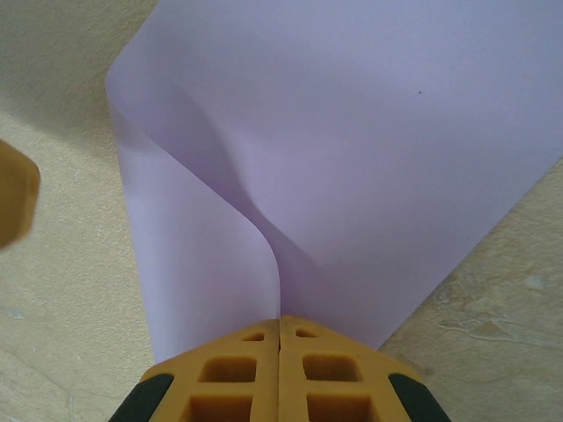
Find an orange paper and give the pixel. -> Not in this picture
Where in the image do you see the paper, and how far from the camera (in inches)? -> (352, 158), 3.3 inches
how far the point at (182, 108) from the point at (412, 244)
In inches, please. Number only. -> 2.7
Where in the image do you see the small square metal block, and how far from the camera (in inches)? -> Not in frame
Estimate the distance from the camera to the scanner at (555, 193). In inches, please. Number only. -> Not found
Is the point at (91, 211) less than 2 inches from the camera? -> No
